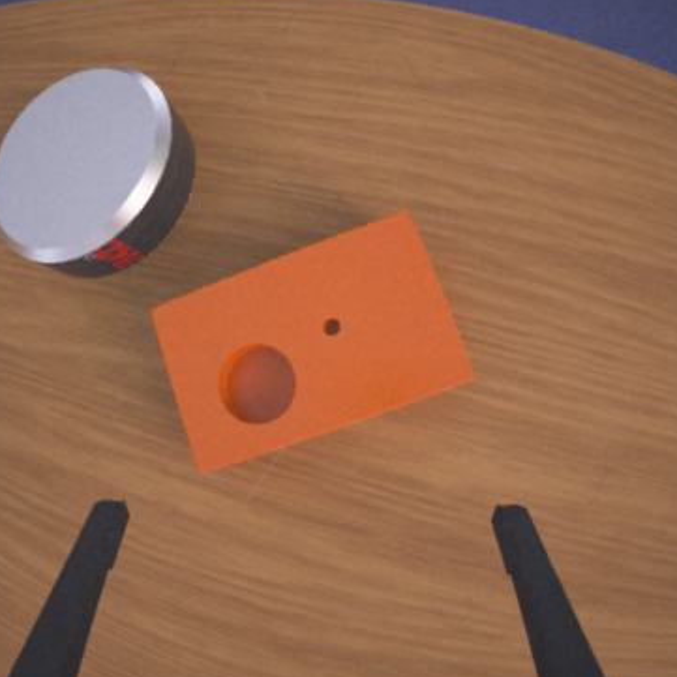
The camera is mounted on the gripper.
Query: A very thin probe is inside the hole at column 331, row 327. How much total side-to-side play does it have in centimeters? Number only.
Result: 0.5
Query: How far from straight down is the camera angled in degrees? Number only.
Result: 9
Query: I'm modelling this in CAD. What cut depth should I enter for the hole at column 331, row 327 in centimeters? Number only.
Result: 0.6
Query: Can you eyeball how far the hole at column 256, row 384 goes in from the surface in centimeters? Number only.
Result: 0.9
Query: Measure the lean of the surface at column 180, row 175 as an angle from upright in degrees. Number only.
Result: 0
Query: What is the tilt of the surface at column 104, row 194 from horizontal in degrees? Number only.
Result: 0
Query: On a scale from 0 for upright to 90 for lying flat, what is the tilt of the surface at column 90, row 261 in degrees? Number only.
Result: 1
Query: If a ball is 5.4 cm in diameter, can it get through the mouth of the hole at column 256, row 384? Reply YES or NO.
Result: NO
